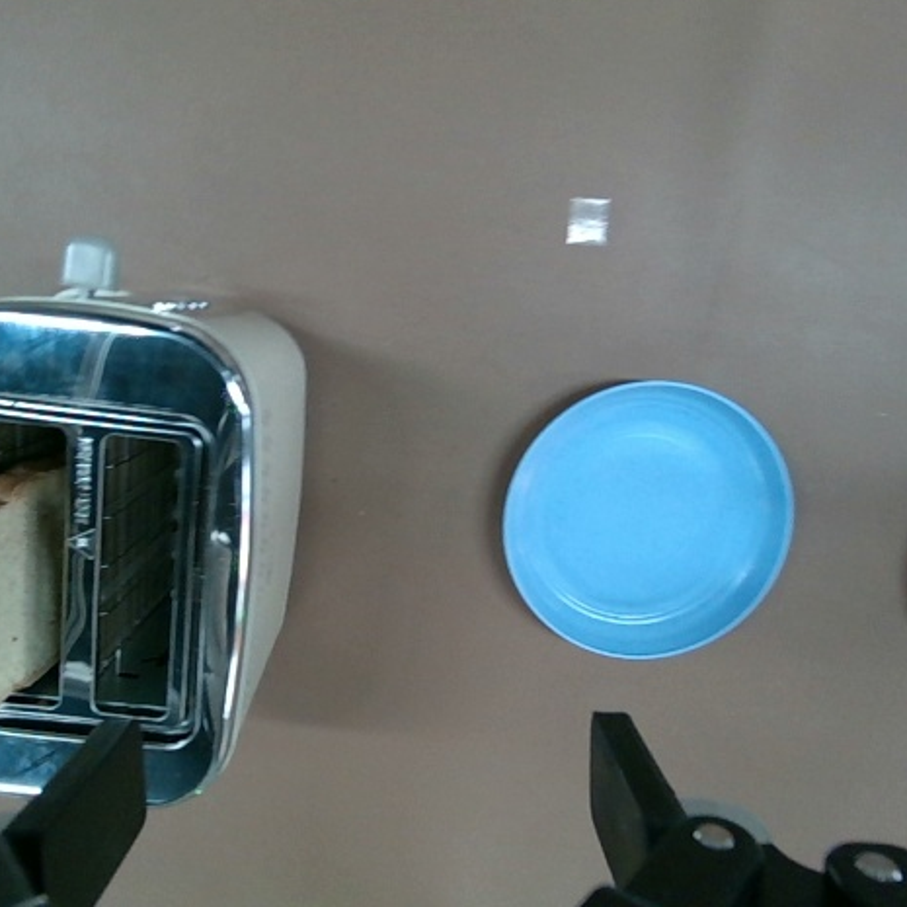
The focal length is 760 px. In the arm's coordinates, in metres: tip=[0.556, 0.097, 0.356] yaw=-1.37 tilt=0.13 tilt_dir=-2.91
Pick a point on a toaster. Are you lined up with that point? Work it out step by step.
Toaster: at (168, 400)
Where the gripper would land: (402, 425)
Error right in the picture ~ -0.098 m
Error up in the picture ~ 0.048 m
Picture right, in the arm's axes = (cos(yaw), sin(yaw)) = (cos(-1.37), sin(-1.37)) = (0.199, -0.980)
Picture up, in the arm's axes = (-sin(yaw), cos(yaw)) = (0.980, 0.199)
Move = error right * picture right + error up * picture up = -0.098 * (0.199, -0.980) + 0.048 * (0.980, 0.199) = (0.028, 0.106) m
New position = tip + move = (0.556, 0.097) + (0.028, 0.106) = (0.584, 0.203) m
Distance to move = sqrt(0.028**2 + 0.106**2) = 0.110 m
Lined up (within 0.02 m)? 0.110 >= 0.02, so no
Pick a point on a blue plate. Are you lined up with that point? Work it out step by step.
Blue plate: at (650, 508)
Where the gripper would land: (402, 425)
Error right in the picture ~ 0.172 m
Error up in the picture ~ -0.062 m
Picture right, in the arm's axes = (cos(yaw), sin(yaw)) = (cos(-1.37), sin(-1.37)) = (0.199, -0.980)
Picture up, in the arm's axes = (-sin(yaw), cos(yaw)) = (0.980, 0.199)
Move = error right * picture right + error up * picture up = 0.172 * (0.199, -0.980) + (-0.062) * (0.980, 0.199) = (-0.027, -0.181) m
New position = tip + move = (0.556, 0.097) + (-0.027, -0.181) = (0.529, -0.084) m
Distance to move = sqrt((-0.027)**2 + (-0.181)**2) = 0.183 m
Lined up (within 0.02 m)? 0.183 >= 0.02, so no
